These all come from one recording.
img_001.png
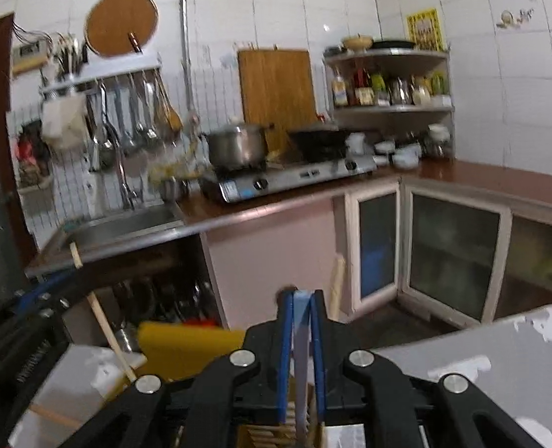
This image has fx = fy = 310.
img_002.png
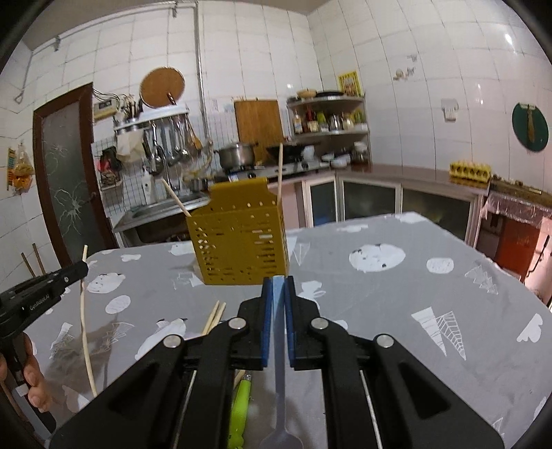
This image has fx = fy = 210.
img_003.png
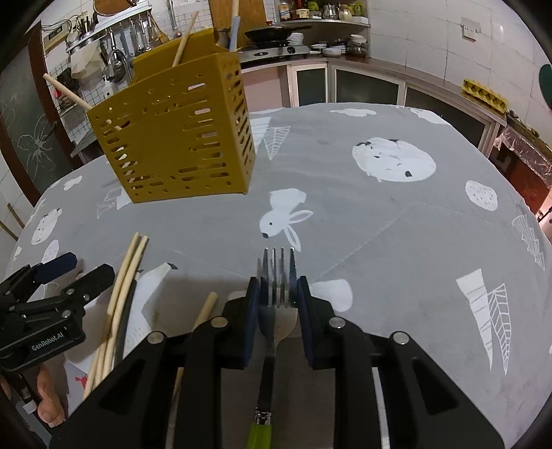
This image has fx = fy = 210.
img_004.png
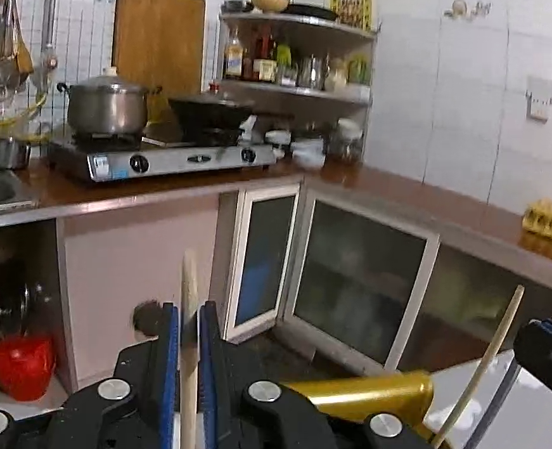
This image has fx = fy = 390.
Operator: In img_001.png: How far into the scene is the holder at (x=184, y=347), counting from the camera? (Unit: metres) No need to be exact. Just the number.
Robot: 0.2
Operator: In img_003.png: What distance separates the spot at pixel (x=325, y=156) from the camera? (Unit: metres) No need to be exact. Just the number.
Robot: 0.2
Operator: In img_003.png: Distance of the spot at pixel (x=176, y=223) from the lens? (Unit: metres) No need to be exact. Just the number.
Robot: 0.2
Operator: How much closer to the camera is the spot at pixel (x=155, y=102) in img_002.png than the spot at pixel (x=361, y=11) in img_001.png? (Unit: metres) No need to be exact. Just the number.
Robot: 0.4
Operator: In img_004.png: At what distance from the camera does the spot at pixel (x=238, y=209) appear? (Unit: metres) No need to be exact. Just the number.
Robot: 1.3
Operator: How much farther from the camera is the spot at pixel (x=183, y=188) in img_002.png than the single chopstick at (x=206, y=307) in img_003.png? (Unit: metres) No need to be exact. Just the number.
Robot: 1.4
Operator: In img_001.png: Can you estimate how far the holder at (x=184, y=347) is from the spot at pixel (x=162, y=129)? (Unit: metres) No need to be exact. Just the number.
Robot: 1.3
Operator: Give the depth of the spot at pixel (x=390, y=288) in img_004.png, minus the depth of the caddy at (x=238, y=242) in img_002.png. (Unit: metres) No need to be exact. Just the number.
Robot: 1.0
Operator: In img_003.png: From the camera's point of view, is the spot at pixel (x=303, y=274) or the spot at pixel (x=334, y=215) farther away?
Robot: spot at pixel (x=334, y=215)
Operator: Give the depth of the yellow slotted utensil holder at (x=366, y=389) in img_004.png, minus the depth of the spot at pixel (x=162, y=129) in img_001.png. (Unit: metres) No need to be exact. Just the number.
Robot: -1.1
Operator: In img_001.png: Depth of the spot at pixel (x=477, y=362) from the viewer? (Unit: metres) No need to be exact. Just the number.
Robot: 0.3
